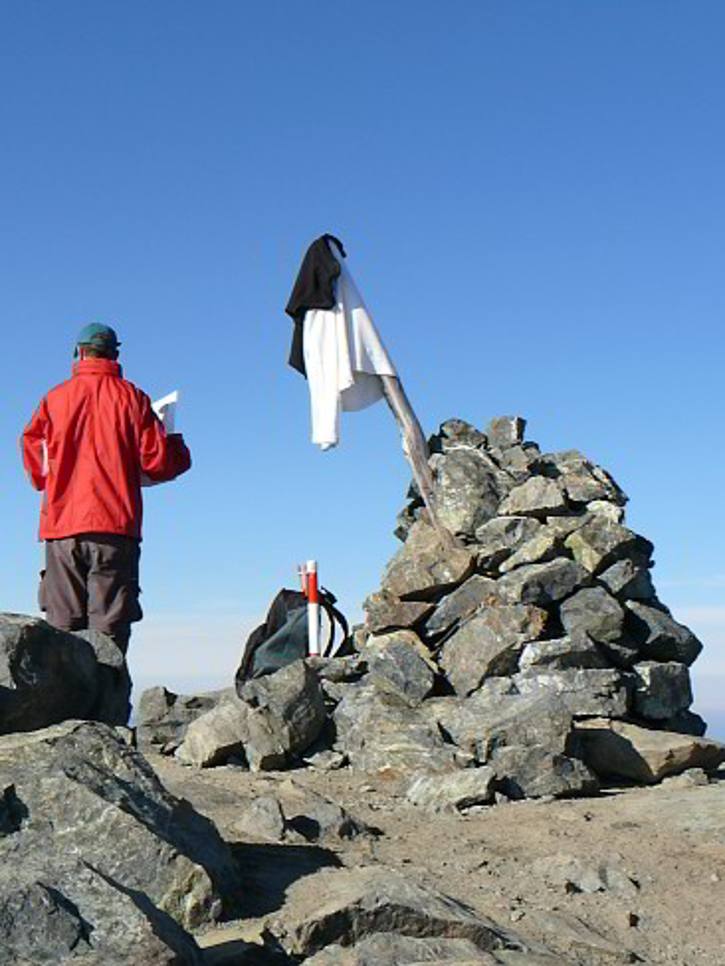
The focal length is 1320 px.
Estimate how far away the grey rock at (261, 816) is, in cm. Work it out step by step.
Edges: (237, 824), (286, 824)
Actual size ≈ 27.1 cm
Apparent size = 286 - 237 = 49 px
Depth = focal length · actual size / apparent size = 1320 · 27.1 / 49 = 730.0 cm
